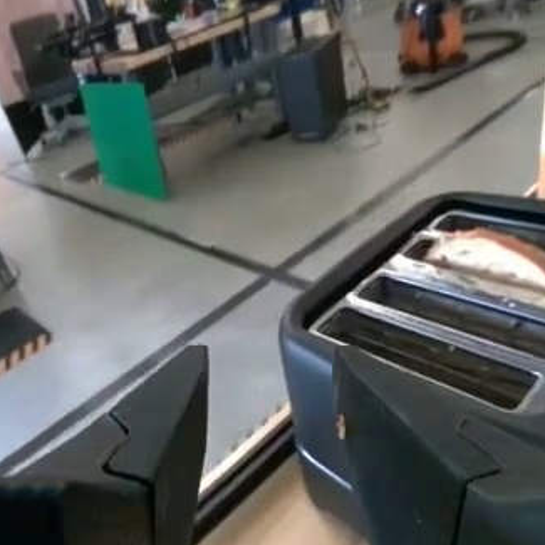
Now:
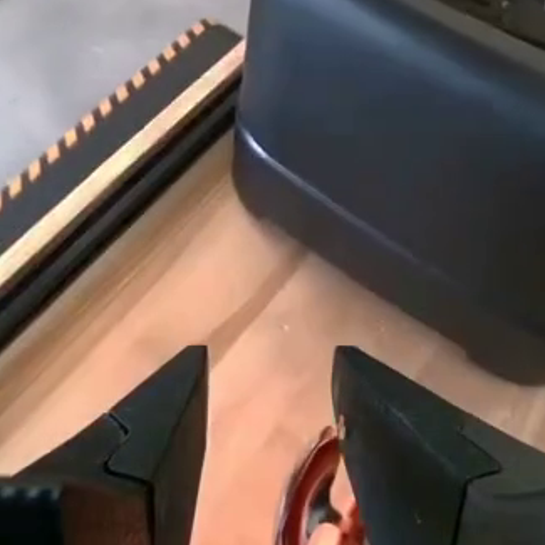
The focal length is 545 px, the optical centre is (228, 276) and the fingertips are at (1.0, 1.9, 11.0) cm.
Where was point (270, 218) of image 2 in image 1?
[329, 511]
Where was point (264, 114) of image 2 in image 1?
[303, 434]
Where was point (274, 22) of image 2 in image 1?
[292, 373]
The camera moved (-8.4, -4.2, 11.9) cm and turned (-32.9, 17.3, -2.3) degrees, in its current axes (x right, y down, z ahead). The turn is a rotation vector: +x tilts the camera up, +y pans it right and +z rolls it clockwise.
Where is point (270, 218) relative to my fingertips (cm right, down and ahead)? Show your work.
In image 1: (329, 511)
Lens distortion: small
Without the rotation = (329, 511) rotated by (32.9, -17.3, 2.3) degrees = (155, 182)
Disparity in x = 155 − 270 = -115 px
Pixels from centre = 155 − 228 = -73 px
Depth = (focal length × move right − pixels from centre × move ahead) ÷ disparity = (545 × (-8.4) − (-73) × 11.9) ÷ (-115) = (-4578 − (-868.7)) ÷ (-115) = -3709.3 ÷ (-115) = 32.3 cm
Right of the camera = (x − centre x) × depth ÷ focal length = (270 − 228) × 32.3 ÷ 545 = 2.5 cm
Down from the camera = (y − centre y) × depth ÷ focal length = (218 − 276) × 32.3 ÷ 545 = -3.4 cm
From the fingertips = (right, down, depth) − fingertips = (2.5, -3.4, 32.3) − (1.0, 1.9, 11.0) = (1.5, -5.3, 21.3) cm
Between the fingers? no
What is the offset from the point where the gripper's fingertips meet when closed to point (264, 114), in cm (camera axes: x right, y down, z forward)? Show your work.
In image 1: (303, 434)
Lens distortion: small
Without the rotation = (303, 434) rotated by (32.9, -17.3, 2.3) degrees = (132, 109)
Disparity in x = 132 − 264 = -132 px
Pixels from centre = 132 − 228 = -96 px
Depth = (focal length × move right − pixels from centre × move ahead) ÷ disparity = (545 × (-8.4) − (-96) × 11.9) ÷ (-132) = (-4578 − (-1142.4)) ÷ (-132) = -3435.6 ÷ (-132) = 26.0 cm
Right of the camera = (x − centre x) × depth ÷ focal length = (264 − 228) × 26.0 ÷ 545 = 1.7 cm
Down from the camera = (y − centre y) × depth ÷ focal length = (114 − 276) × 26.0 ÷ 545 = -7.7 cm
From the fingertips = (right, down, depth) − fingertips = (1.7, -7.7, 26.0) − (1.0, 1.9, 11.0) = (0.7, -9.6, 15.0) cm
Between the fingers? no
